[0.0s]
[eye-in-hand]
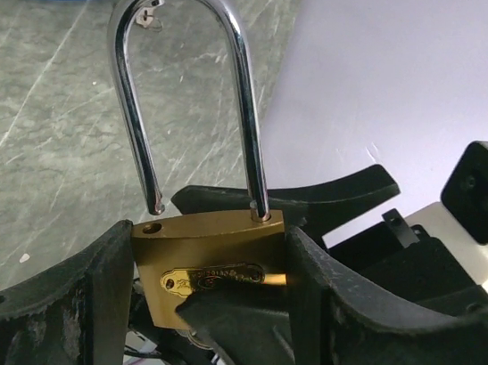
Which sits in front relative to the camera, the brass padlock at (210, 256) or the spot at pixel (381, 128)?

The brass padlock at (210, 256).

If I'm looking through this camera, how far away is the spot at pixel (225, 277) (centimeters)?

13.9 cm.

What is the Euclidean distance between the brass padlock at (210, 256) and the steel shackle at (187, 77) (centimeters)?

38.6 cm.

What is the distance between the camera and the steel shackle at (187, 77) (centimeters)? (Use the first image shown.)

48.2 cm.

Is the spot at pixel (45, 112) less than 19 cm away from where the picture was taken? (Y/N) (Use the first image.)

N.

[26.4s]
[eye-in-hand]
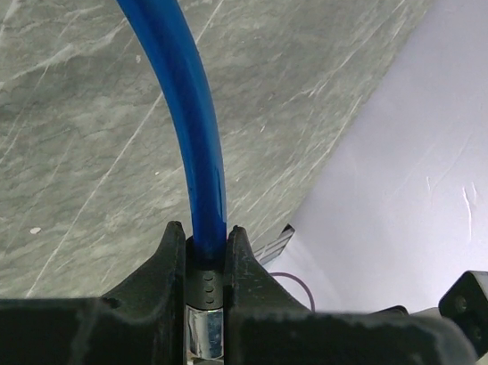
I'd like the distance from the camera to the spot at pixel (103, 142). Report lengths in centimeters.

24.1 cm.

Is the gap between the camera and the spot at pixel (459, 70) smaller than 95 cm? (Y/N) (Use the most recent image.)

Y.

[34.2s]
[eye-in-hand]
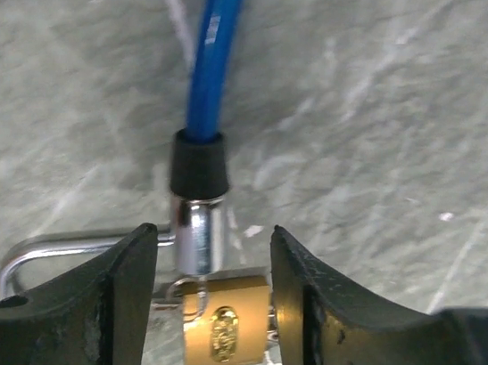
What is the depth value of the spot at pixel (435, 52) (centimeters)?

16.4 cm.

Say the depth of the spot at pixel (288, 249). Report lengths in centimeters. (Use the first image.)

13.2 cm.

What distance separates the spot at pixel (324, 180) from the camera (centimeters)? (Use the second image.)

71.1 cm.

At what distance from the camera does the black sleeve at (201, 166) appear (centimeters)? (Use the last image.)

14.2 cm.

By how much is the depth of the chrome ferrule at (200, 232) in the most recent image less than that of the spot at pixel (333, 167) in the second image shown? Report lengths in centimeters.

54.0 cm.

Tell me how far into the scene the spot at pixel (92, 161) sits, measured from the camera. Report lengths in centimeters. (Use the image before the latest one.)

24.5 cm.

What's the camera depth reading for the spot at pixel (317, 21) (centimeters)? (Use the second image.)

33.2 cm.

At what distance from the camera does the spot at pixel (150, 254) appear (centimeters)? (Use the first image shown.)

13.5 cm.

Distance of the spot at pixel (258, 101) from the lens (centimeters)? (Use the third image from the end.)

66.8 cm.

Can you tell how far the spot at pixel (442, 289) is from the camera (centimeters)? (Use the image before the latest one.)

62.4 cm.

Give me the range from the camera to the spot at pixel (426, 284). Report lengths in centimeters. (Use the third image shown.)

24.8 cm.

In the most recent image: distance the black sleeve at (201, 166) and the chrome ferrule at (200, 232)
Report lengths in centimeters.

2.9 cm.

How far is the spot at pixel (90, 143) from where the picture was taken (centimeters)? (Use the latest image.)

14.8 cm.

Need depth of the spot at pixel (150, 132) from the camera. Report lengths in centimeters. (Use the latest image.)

15.1 cm.

